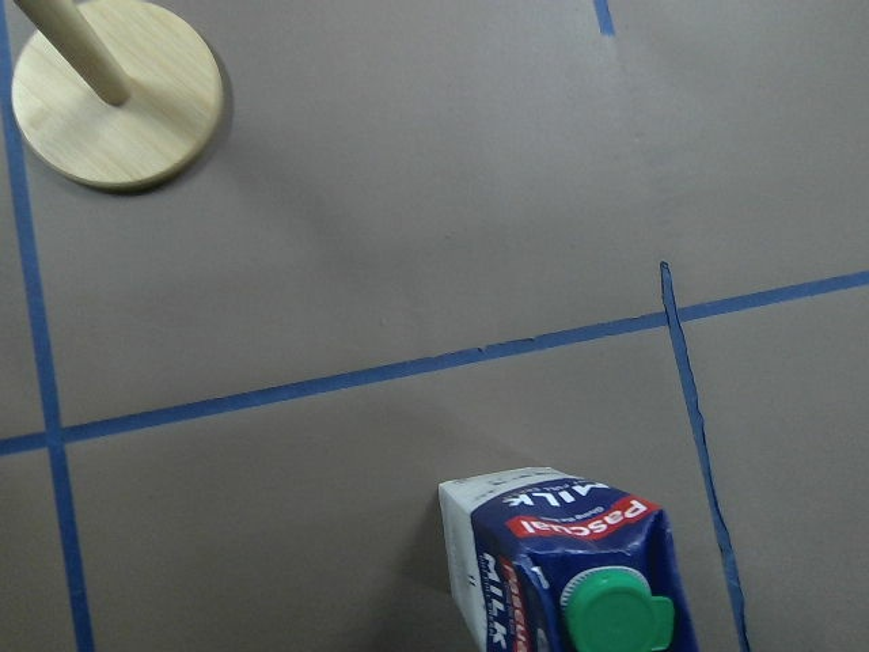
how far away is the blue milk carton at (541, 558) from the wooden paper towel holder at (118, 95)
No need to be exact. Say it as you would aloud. thirty-six centimetres
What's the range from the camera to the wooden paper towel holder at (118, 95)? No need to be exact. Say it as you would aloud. thirty-eight centimetres
